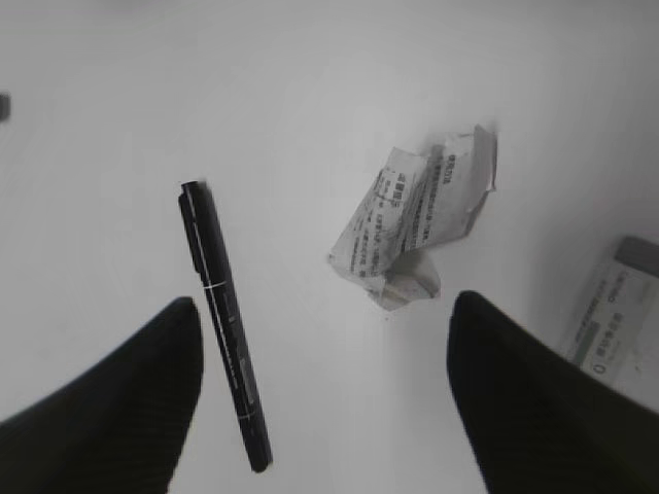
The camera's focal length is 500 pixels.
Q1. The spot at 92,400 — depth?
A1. Approximately 0.077 meters

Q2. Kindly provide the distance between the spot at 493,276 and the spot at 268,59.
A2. Approximately 0.133 meters

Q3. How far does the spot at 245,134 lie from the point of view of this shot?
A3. Approximately 0.228 meters

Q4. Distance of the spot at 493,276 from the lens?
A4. Approximately 0.203 meters

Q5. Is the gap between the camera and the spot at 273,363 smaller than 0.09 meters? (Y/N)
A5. N

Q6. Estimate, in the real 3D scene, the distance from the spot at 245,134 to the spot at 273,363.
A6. Approximately 0.106 meters

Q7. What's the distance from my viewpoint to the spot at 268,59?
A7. Approximately 0.222 meters

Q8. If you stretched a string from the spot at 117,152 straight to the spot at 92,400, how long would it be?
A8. Approximately 0.194 meters

